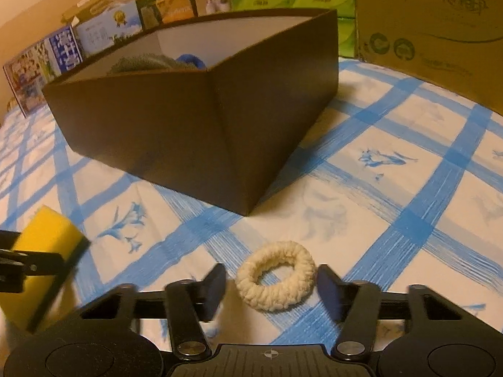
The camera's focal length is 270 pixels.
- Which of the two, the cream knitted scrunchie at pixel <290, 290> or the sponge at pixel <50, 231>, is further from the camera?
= sponge
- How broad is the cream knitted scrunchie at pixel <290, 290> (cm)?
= 4.9
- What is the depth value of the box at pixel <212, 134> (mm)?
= 159
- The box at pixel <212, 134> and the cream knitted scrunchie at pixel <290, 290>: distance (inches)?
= 4.1
